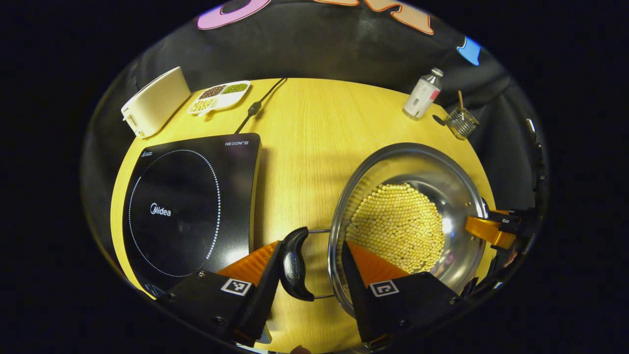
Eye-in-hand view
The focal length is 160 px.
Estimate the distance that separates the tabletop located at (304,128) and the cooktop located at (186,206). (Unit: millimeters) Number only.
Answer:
233
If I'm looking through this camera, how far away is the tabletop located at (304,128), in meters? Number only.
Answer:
0.266
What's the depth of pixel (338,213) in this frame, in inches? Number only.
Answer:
5.2
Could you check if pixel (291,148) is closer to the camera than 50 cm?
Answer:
yes
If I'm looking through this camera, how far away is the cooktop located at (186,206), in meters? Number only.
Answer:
0.138
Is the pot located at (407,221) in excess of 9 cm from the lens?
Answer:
yes
